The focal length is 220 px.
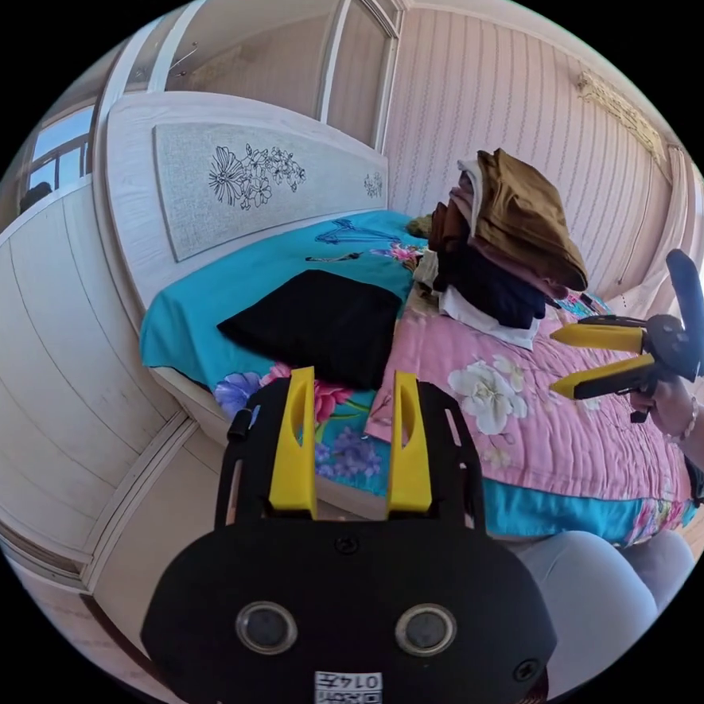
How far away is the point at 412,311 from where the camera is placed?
46.7 cm

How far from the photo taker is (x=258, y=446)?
7.3 centimetres

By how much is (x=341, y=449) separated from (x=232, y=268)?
1.749ft

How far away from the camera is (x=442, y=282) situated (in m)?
0.428

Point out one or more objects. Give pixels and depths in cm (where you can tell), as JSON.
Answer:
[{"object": "pink floral quilt", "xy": [527, 424], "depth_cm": 27.6}, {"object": "headboard", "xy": [210, 185]}, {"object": "turquoise sheet", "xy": [210, 305], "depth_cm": 41.0}, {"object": "flat black folded garment", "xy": [313, 323], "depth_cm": 38.1}]

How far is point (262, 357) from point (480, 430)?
34.4 cm

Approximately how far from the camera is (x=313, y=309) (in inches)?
16.25

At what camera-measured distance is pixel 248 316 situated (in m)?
0.375

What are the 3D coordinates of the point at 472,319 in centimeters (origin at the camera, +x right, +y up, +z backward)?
(25.6, 7.3, -43.7)

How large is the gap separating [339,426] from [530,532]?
0.332 m

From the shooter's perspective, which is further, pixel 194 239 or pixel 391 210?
pixel 391 210

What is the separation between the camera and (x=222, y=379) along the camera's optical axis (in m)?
0.315

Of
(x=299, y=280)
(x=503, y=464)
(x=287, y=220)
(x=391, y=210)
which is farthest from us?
(x=391, y=210)

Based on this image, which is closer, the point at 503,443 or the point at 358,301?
the point at 503,443

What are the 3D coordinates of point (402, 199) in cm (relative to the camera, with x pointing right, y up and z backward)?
(44.4, 139.7, -175.8)

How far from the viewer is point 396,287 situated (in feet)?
1.933

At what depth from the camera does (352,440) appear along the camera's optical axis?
0.280 metres

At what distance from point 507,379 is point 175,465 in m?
1.156
